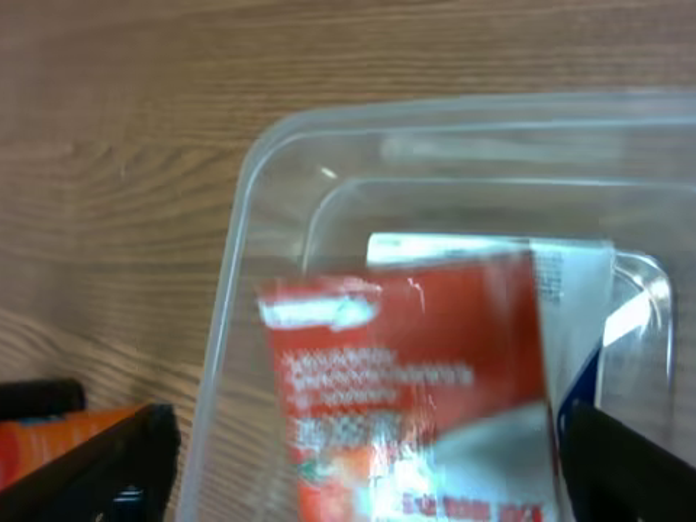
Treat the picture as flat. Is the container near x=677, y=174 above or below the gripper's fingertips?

above

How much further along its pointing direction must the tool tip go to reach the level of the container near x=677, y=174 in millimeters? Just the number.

101

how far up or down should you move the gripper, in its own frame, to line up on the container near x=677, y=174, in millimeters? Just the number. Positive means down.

-27

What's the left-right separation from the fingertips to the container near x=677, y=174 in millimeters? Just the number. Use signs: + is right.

117

